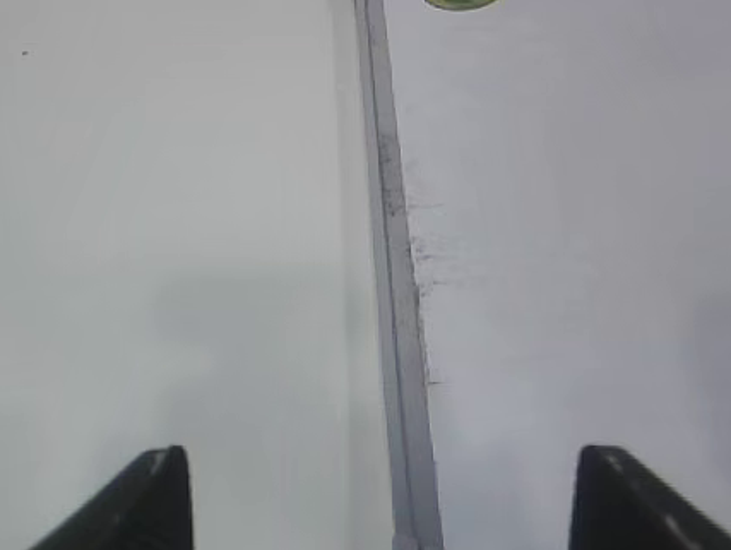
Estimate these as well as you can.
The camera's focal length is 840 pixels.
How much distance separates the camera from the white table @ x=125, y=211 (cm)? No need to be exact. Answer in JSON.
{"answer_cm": 44}
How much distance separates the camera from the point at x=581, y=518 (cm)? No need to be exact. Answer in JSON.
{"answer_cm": 11}
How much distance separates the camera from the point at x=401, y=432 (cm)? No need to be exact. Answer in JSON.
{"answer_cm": 34}
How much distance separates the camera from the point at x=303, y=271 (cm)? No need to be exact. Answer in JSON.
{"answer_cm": 40}
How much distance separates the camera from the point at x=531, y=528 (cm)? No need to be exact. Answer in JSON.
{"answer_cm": 31}
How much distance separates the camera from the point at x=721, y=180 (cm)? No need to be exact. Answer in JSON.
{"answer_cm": 40}
